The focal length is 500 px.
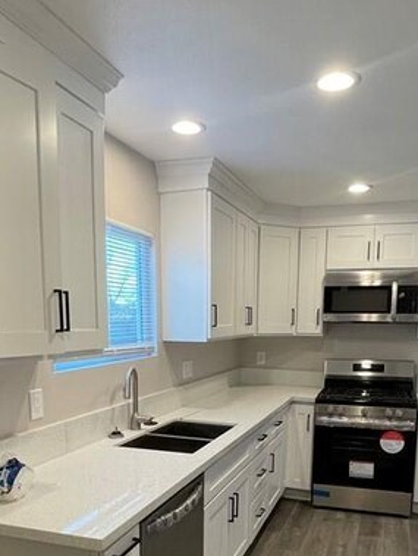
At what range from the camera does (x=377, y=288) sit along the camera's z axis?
4240mm

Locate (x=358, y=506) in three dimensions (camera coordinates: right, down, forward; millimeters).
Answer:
(1235, 1869, 3707)

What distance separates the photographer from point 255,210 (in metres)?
4.45

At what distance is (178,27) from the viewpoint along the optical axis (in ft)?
6.30

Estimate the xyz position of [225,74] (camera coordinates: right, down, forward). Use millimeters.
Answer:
(72, -744, 2227)

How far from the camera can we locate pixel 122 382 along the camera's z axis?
9.35 feet

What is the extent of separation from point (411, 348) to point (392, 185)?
1.53 m

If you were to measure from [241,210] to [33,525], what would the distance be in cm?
304

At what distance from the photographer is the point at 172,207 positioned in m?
3.49

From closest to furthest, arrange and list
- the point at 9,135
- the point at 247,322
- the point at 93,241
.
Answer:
the point at 9,135
the point at 93,241
the point at 247,322

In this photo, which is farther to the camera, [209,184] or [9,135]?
[209,184]

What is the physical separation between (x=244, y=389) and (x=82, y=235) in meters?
2.95

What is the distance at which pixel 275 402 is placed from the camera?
151 inches

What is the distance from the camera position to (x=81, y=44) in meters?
2.03

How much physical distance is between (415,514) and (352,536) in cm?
77

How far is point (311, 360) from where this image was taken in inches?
189

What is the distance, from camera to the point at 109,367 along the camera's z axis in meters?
2.75

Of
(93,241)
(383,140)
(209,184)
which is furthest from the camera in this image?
(209,184)

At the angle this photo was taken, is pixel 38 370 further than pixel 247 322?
No

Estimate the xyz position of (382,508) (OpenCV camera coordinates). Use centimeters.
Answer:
(141, 186, 366)

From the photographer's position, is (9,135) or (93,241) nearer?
(9,135)

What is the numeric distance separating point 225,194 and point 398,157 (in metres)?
1.15

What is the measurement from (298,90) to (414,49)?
49 cm
